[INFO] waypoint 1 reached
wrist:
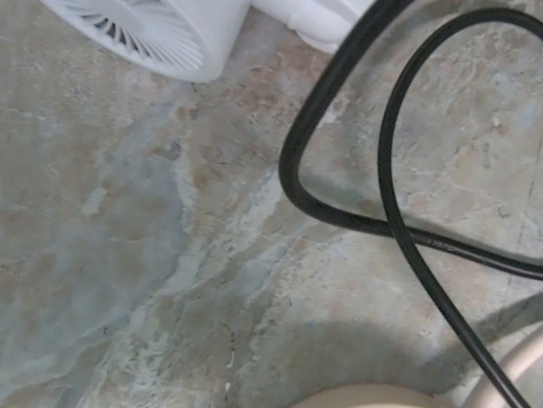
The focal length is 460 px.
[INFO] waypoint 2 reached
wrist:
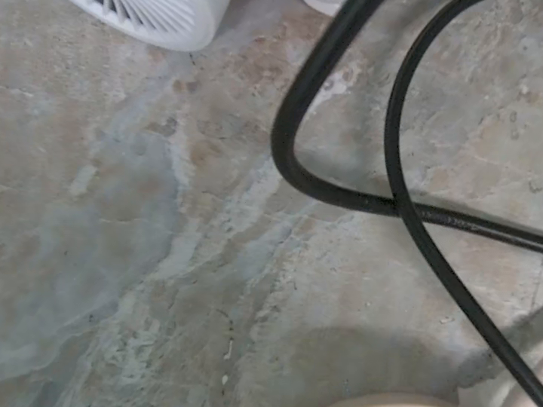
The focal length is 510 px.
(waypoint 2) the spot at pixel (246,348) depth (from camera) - 157 mm
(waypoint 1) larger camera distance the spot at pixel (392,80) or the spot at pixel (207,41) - the spot at pixel (392,80)
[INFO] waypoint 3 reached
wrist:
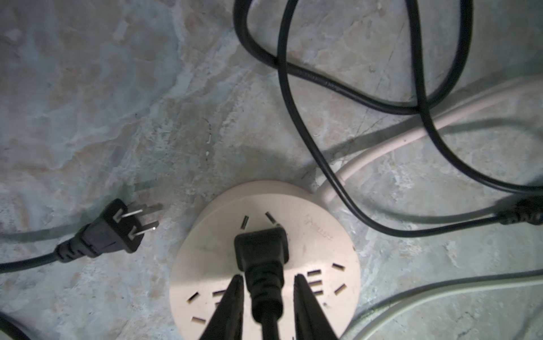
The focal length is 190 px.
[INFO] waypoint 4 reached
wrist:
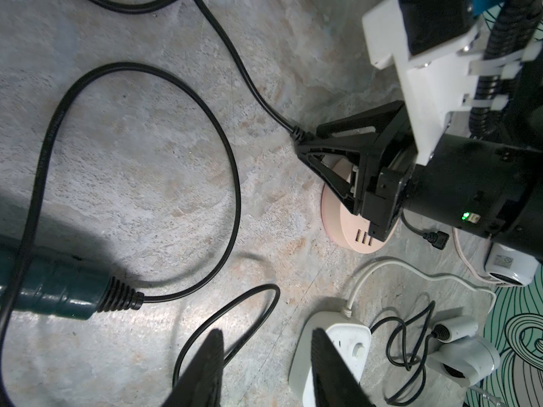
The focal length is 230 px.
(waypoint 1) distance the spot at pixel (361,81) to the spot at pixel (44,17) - 117 mm
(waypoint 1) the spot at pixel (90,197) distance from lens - 175 mm
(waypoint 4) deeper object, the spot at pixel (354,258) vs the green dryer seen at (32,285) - the spot at pixel (354,258)
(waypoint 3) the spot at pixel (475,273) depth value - 154 mm
